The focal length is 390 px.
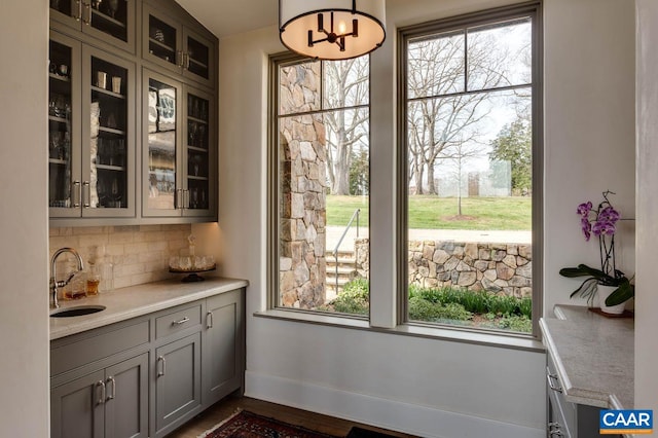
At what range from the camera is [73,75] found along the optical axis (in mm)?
2219

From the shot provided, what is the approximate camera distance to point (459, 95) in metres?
2.66

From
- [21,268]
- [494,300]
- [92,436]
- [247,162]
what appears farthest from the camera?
[247,162]

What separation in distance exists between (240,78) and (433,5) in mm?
1601

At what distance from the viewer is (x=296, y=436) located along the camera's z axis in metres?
2.59

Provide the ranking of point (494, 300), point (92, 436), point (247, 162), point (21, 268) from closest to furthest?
point (21, 268) < point (92, 436) < point (494, 300) < point (247, 162)

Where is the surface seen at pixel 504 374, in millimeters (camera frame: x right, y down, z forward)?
(1084, 963, 2402)

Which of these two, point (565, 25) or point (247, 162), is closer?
point (565, 25)

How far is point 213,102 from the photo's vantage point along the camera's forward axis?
3287mm

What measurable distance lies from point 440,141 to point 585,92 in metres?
0.87

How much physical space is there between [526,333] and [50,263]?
3004 mm

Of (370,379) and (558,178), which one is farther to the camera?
(370,379)

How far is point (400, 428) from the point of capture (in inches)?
104

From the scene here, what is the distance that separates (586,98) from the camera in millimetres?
2236

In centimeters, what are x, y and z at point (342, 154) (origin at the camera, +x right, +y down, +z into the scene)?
(11, -50, 303)

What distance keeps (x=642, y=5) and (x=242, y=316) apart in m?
3.03

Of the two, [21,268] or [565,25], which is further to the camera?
[565,25]

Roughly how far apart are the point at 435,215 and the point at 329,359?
1322mm

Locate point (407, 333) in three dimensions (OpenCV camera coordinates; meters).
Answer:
(0.54, 0.78, 2.65)

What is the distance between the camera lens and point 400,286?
282cm

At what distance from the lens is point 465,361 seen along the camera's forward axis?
2.50 meters

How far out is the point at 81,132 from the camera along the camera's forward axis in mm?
2258

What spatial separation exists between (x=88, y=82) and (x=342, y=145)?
67.2 inches
